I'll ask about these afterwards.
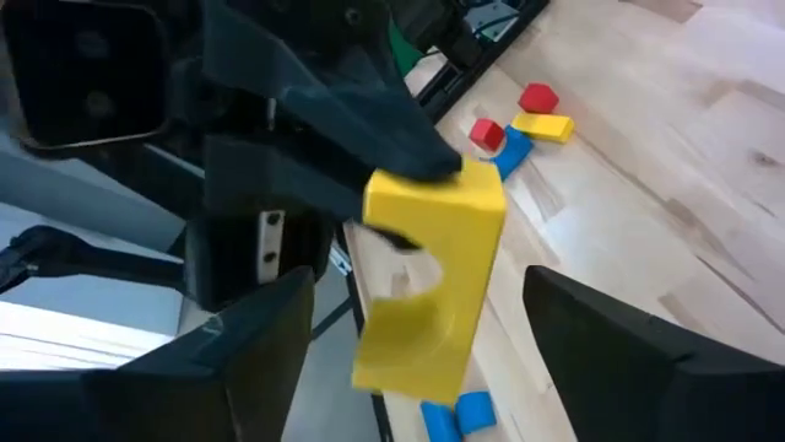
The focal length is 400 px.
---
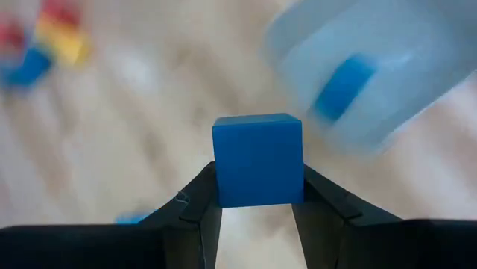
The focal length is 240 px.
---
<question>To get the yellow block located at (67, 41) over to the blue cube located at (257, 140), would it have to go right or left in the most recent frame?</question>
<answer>Right</answer>
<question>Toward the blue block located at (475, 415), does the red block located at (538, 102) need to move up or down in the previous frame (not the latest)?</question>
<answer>Down</answer>
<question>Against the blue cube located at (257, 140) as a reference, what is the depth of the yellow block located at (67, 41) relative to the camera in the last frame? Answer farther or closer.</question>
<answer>Farther</answer>
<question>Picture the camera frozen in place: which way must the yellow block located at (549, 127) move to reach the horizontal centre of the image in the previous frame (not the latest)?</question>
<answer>Left</answer>
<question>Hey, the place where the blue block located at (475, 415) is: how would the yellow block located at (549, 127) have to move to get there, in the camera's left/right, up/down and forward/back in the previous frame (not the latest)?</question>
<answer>Left by 3.9 inches; down by 11.6 inches; back by 2.7 inches</answer>
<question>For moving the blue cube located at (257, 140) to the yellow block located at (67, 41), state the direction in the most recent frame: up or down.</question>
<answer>Up</answer>
